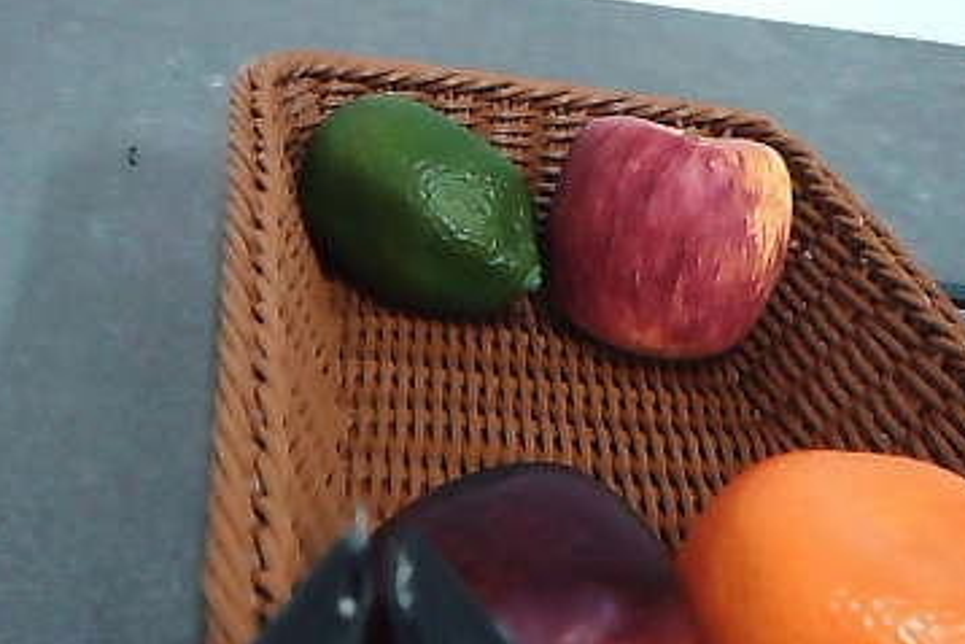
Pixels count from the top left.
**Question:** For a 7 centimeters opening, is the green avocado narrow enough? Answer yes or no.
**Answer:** yes

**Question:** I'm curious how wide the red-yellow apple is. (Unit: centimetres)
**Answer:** 6.7

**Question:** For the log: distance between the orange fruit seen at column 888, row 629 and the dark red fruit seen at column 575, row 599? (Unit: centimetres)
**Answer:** 5.8

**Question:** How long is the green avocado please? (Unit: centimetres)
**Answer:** 8.2

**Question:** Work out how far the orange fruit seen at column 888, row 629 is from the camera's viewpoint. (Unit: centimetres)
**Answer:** 21.6

